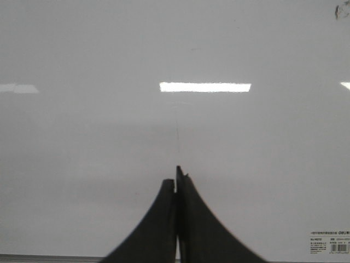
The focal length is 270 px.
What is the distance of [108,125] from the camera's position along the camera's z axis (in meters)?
0.309

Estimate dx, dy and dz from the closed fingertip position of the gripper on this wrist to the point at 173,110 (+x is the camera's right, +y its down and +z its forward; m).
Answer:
(-0.003, -0.049, 0.189)

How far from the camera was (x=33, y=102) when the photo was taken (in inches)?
12.40

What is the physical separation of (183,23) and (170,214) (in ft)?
0.851

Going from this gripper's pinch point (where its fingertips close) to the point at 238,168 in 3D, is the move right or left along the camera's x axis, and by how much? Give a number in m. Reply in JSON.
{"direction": "right", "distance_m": 0.070}

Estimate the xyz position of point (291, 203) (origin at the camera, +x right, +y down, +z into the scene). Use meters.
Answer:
(0.132, 0.087, 0.303)

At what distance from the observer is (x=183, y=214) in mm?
84

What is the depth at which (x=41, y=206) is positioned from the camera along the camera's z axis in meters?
0.320

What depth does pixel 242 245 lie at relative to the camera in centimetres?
6.8

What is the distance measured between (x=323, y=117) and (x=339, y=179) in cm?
7.1

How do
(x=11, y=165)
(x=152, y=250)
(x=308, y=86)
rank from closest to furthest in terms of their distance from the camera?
(x=152, y=250), (x=308, y=86), (x=11, y=165)

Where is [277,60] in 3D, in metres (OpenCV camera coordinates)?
(0.114, -0.071, 0.299)

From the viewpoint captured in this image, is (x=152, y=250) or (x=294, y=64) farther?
(x=294, y=64)

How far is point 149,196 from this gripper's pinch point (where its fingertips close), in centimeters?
20.2

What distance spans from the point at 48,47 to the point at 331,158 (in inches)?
13.38

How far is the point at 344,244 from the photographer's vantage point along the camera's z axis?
305 mm

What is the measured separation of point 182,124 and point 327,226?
198 mm

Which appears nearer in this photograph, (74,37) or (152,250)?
(152,250)

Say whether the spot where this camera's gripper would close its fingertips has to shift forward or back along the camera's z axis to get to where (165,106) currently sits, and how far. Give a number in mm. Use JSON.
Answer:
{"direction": "forward", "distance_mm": 189}

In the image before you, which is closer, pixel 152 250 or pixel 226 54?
pixel 152 250

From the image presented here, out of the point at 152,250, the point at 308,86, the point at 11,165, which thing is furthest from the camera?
the point at 11,165

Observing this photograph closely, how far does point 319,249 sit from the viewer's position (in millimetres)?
306

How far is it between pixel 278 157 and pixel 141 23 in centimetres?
21.4

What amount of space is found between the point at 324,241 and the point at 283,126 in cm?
13.8

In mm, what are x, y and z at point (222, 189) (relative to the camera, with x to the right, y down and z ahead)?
(55, 72, 305)

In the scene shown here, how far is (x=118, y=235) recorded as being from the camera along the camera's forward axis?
1.039 ft

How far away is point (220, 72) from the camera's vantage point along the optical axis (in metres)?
0.301
